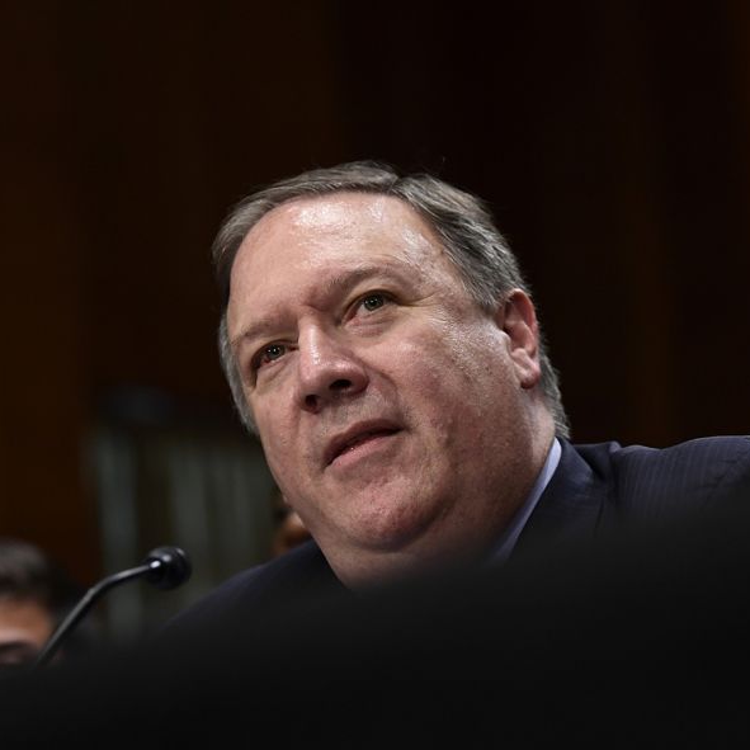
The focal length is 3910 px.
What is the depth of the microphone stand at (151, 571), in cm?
194.6
